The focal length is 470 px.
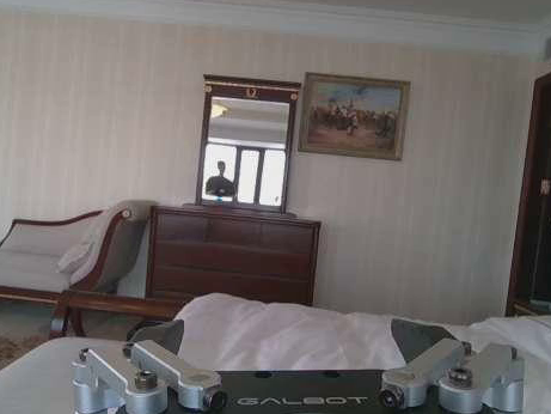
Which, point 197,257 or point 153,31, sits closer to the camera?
point 197,257

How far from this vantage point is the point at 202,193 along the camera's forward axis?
3614mm

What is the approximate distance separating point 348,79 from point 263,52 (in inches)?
26.94

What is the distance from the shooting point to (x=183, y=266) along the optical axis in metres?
3.18

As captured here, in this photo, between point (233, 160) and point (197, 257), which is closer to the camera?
point (197, 257)

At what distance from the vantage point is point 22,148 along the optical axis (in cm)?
362.7

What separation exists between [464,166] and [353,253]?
1085mm

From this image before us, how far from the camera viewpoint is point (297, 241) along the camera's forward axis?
3204mm

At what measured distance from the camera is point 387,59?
12.044ft

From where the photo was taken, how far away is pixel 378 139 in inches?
144.51

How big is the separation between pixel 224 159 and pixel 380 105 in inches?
50.02

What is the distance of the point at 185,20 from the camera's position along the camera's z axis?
3642mm

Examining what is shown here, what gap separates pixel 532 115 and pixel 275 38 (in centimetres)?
203.0

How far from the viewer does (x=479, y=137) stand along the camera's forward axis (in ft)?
12.10

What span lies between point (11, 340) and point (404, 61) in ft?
10.88

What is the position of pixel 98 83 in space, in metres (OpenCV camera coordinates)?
(-1.370, -0.958, 3.635)

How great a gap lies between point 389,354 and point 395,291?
8.354ft

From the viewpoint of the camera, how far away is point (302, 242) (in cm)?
320.5

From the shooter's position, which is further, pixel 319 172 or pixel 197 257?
pixel 319 172

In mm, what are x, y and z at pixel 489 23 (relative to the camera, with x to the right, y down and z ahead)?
(1626, -1395, 3656)

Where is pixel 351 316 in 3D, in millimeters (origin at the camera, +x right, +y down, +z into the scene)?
(271, 389, 1671)
